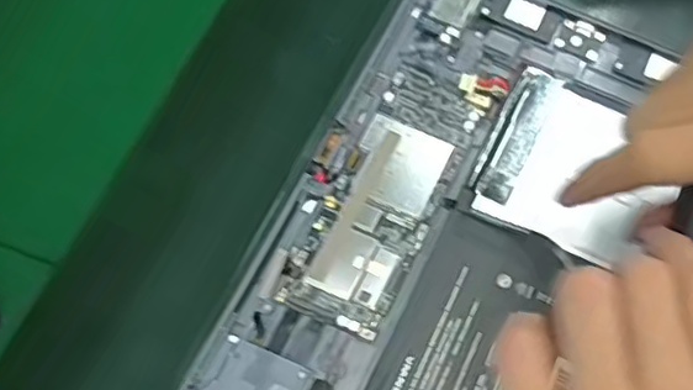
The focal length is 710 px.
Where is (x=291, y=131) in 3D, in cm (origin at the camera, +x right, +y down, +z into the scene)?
(-2.5, -3.0, 36.6)

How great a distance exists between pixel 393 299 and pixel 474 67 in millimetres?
117

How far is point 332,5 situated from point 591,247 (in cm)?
18.5

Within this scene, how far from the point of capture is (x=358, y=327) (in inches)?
11.35

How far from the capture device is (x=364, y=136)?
1.062ft

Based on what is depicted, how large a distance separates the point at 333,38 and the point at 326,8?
1.6 cm

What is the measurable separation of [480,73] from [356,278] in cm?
11.3

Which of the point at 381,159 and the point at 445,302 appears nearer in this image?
the point at 445,302

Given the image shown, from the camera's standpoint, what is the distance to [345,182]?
12.45 inches

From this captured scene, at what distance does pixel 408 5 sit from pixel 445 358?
0.170 meters

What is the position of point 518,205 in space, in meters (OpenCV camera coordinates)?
(0.074, 0.004, 0.302)

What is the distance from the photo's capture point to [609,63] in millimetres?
329

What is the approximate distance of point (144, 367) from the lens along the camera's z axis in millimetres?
319

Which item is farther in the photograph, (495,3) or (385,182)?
(495,3)

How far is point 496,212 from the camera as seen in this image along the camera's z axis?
0.302 metres

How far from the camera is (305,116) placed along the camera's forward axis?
0.370m

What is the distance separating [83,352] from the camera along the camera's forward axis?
323mm

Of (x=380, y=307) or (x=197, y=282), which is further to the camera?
(x=197, y=282)

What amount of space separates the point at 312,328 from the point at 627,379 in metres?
0.148

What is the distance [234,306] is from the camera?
29.5cm

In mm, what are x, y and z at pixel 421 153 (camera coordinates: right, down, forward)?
(33, -18, 318)
